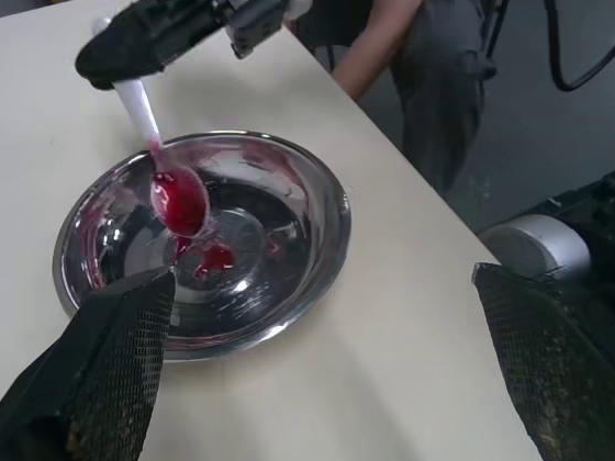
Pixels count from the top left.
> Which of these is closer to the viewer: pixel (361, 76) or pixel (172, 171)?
Pixel (172, 171)
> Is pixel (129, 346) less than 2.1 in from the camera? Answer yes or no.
No
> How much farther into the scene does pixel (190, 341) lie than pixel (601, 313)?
4.2 in
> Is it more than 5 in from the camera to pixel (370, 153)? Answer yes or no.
Yes
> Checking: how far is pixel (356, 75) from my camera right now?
35.0 in
